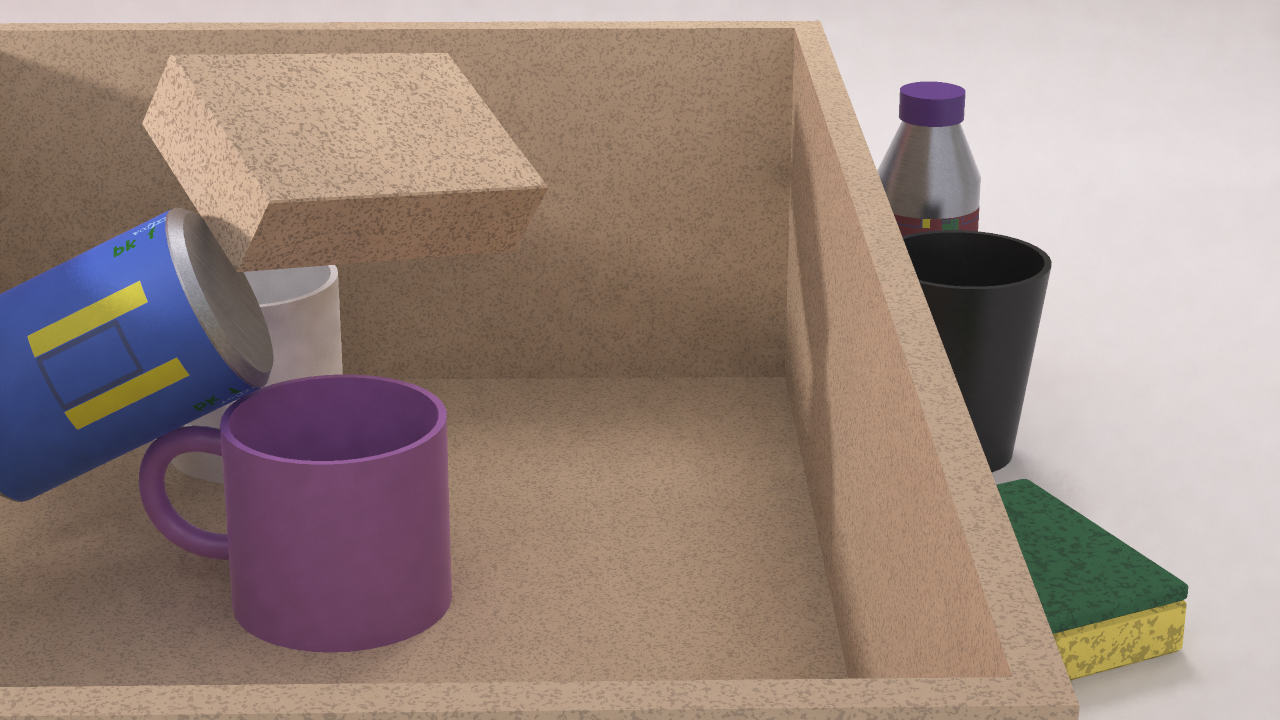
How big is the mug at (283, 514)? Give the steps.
True span: about 11.8 cm
Edges: (150, 518), (448, 510)
Apparent span = sqrt((448 - 150)^2 + (518 - 510)^2) = 298 px
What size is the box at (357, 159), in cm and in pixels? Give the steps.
True span: about 14.2 cm
Edges: (168, 164), (523, 156)
Apparent span = sqrt((523 - 168)^2 + (164 - 156)^2) = 355 px
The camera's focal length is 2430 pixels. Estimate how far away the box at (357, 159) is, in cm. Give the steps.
Distance from the camera = focal length * true span / apparent span = 2430 * 14.2 / 355 = 97.2 cm
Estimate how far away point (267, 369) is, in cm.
90.6
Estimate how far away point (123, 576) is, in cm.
94.8
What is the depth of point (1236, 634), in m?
0.913
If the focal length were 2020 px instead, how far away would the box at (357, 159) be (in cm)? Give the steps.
Distance from the camera = focal length * true span / apparent span = 2020 * 14.2 / 355 = 80.8 cm
